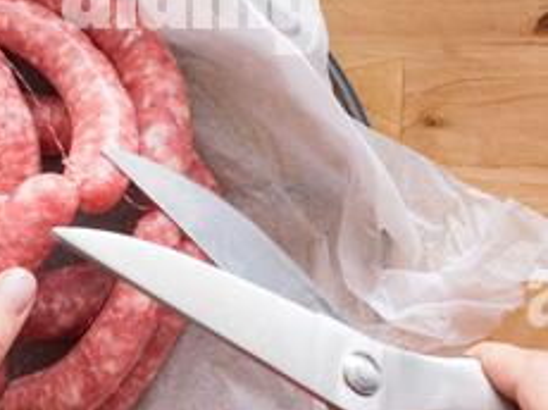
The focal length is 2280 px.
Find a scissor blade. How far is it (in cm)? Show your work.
Position in the image: (232, 311)
Edge pixels: (55, 230), (360, 406)
Size in the image = √((360 - 55)² + (406 - 230)²) = 352 px
Real size ≈ 12.7 cm
Depth = focal length × real size / size in the image = 2280 × 12.7 / 352 = 82.3 cm
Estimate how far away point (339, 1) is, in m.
0.979
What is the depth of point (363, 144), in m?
0.917
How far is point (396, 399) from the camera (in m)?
0.820
